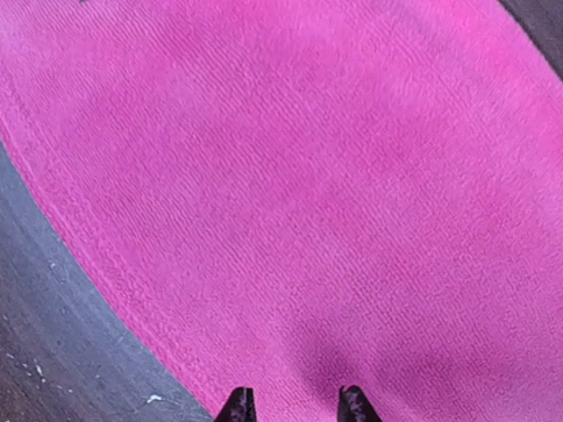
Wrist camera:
Please report the left/right offset of the pink towel @ x=316, y=169 from the gripper. Answer in a sentence.
It comes to 0.2 inches to the right.
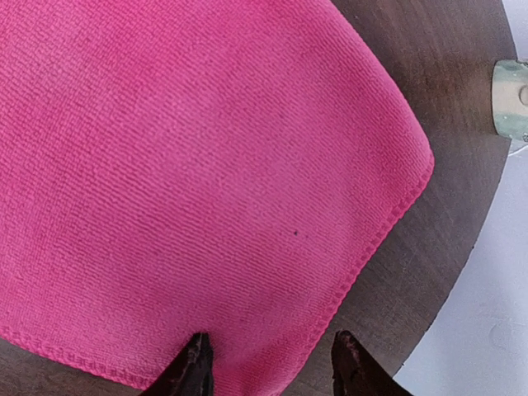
Please report the left/right offset of the pink towel @ x=211, y=160 from the gripper. Answer in a sentence.
It comes to 0.7 inches to the left.
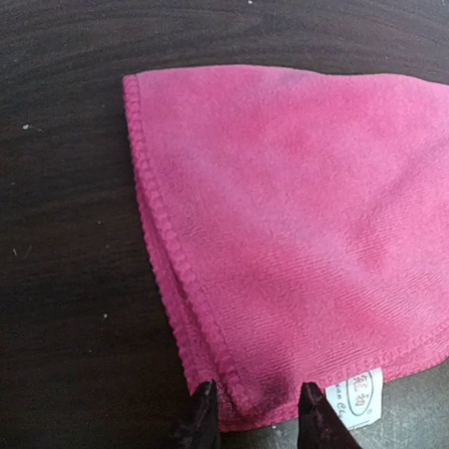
Please report the left/right offset of the small white sewn-in label @ x=355, y=399 from the gripper. Answer in a sentence.
It comes to 1.5 inches to the right.
